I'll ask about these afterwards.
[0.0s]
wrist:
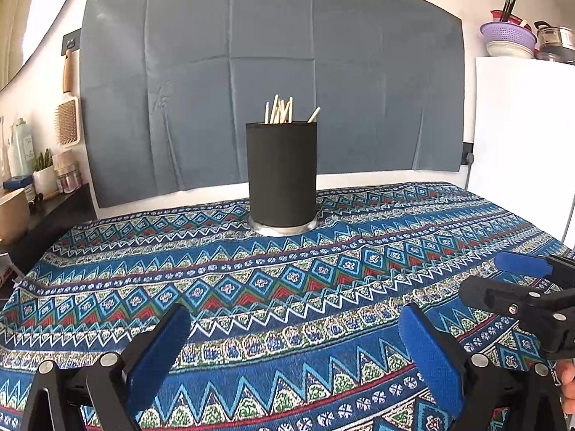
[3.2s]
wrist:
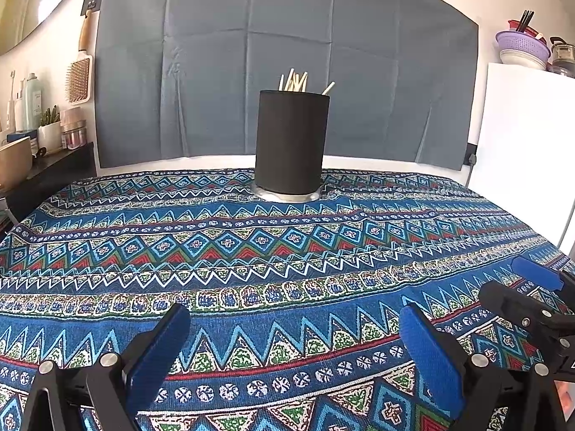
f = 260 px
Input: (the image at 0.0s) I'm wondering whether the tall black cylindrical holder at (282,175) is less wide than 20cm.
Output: Yes.
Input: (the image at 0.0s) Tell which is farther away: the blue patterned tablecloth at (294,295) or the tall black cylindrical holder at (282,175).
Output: The tall black cylindrical holder.
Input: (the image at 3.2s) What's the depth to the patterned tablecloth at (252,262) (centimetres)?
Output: Roughly 24.8cm.
